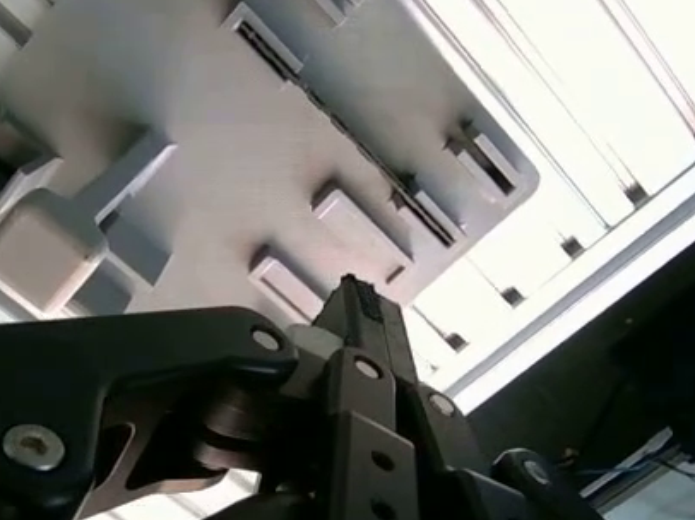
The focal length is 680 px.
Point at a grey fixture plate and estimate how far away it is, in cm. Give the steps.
Pixel: (136, 52)
Edge pixels: (40, 138), (507, 138)
Size in pixels = 507 - 40 = 467 px
Actual size: about 22.2 cm
Distance from the camera = focal length * actual size / size in pixels = 680 * 22.2 / 467 = 32.3 cm
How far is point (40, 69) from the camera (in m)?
0.308
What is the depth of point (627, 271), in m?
0.359
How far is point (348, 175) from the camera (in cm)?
32.9
